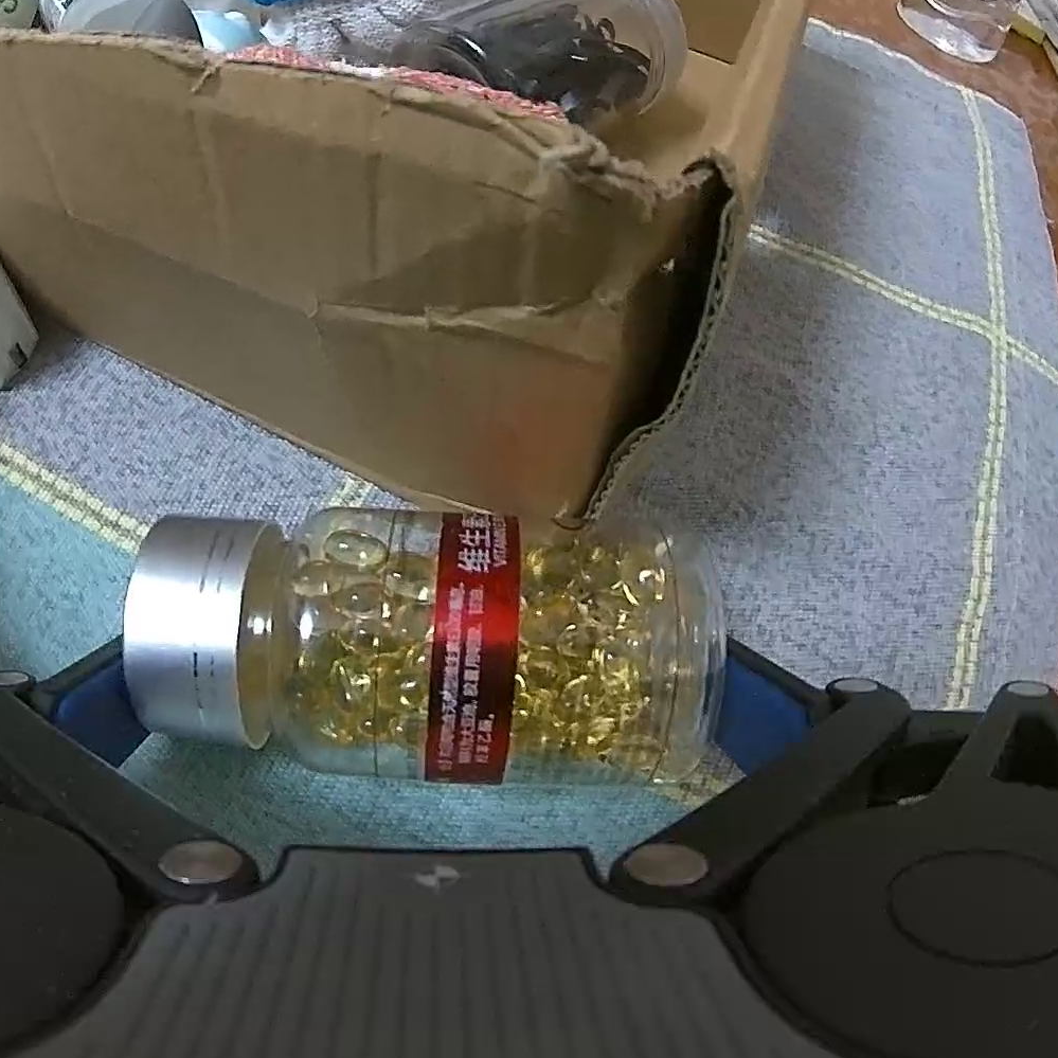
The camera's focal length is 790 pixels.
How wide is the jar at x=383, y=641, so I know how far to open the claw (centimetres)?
About 3.9 centimetres
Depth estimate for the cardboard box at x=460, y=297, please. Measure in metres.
About 0.094 metres
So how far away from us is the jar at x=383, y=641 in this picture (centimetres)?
About 10.3 centimetres
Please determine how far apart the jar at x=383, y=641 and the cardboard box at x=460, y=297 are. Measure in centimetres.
About 4.6 centimetres
